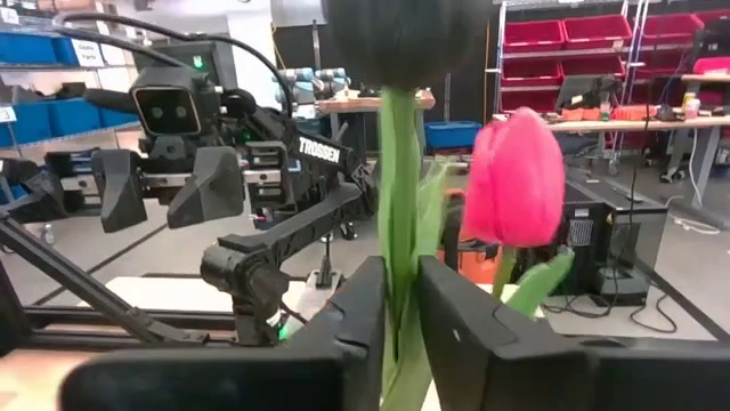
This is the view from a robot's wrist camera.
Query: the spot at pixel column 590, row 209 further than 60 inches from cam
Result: Yes
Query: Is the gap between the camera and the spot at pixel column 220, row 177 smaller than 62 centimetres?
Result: Yes
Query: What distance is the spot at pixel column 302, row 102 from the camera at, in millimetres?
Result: I'd estimate 2527 millimetres.
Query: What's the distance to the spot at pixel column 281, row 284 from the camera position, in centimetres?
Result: Depth: 45.6 centimetres.
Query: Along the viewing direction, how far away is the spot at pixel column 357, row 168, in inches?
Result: It's roughly 24.3 inches from the lens.
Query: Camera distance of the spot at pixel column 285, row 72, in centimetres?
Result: 244.5 centimetres from the camera.
